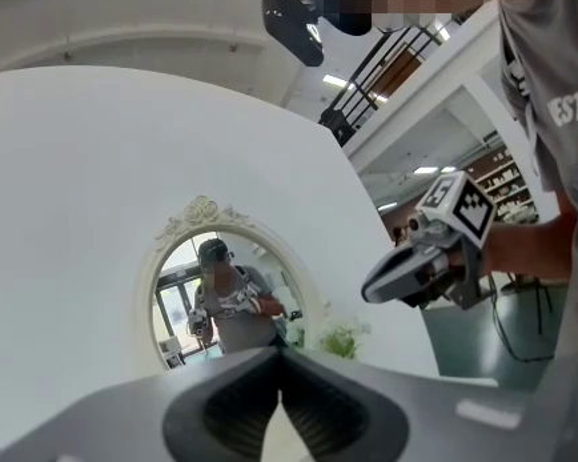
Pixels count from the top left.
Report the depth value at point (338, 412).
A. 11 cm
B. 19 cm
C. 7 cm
C
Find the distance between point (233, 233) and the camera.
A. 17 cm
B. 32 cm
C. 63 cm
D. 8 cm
C
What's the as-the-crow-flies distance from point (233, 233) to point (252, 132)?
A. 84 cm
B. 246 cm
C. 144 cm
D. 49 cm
D
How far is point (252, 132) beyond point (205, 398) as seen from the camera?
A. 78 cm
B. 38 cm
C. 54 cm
A
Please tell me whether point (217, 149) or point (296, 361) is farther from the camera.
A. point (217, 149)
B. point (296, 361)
A
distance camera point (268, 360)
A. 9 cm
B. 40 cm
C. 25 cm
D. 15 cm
A
